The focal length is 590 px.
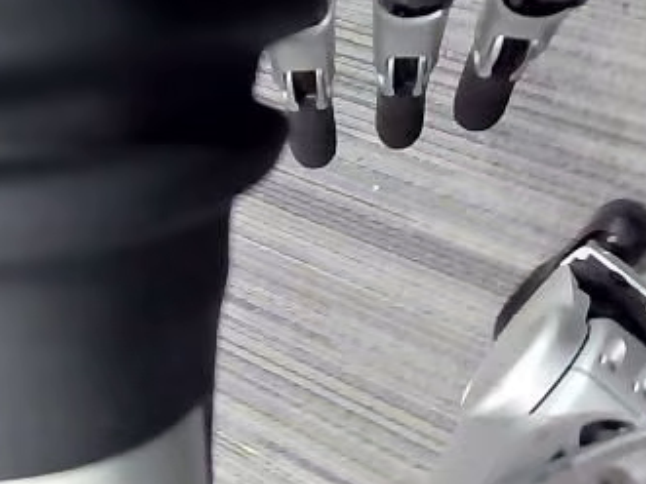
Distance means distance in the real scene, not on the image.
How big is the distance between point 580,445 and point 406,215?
41.7 centimetres

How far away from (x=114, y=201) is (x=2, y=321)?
1.7 centimetres

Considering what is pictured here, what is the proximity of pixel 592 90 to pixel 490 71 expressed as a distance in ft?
1.580

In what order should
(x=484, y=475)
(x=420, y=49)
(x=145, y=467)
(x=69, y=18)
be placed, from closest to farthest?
(x=69, y=18) < (x=145, y=467) < (x=420, y=49) < (x=484, y=475)

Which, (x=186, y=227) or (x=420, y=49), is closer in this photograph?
(x=186, y=227)

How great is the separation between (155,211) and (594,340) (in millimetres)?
308

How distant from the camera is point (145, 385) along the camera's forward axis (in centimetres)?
7.1

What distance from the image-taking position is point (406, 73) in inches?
6.50

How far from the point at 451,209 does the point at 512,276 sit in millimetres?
90

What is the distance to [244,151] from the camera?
66 mm

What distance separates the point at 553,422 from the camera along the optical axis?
25.6 cm

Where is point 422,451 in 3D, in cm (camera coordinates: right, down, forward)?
(10.3, 21.9, 60.6)

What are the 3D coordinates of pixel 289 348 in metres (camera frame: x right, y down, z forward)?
(-0.037, 0.119, 0.654)

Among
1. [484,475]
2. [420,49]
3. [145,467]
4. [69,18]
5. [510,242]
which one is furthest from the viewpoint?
[510,242]

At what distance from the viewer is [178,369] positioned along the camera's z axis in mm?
73

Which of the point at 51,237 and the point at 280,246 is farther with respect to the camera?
the point at 280,246

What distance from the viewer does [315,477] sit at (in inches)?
25.16

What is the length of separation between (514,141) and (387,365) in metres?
0.263

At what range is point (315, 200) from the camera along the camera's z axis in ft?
2.126

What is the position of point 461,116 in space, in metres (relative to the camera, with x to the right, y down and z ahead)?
(0.041, -0.037, 0.177)

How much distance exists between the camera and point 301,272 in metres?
0.652

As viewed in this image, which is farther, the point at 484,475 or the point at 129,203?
the point at 484,475

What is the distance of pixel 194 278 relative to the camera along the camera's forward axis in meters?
0.070
